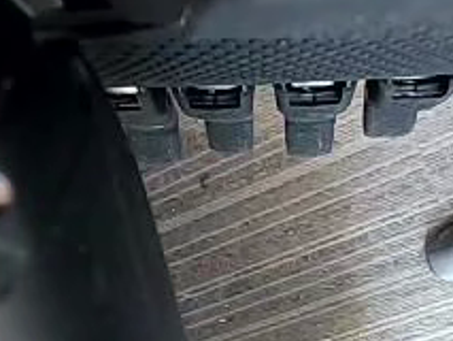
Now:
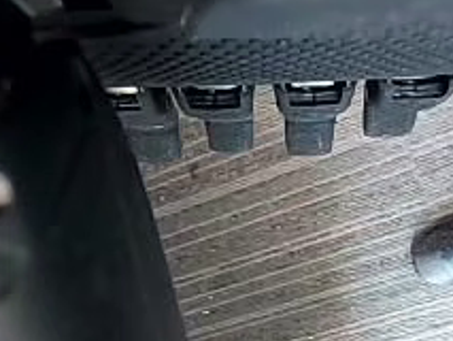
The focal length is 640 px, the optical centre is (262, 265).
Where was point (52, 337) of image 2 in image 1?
on the gripper
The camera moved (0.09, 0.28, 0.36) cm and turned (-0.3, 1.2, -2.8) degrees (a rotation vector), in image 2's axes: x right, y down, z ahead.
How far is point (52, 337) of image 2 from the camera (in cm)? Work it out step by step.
Same point in image 1: it moves with the camera, so can't triangulate
Depth by eye ≈ 5.4 cm
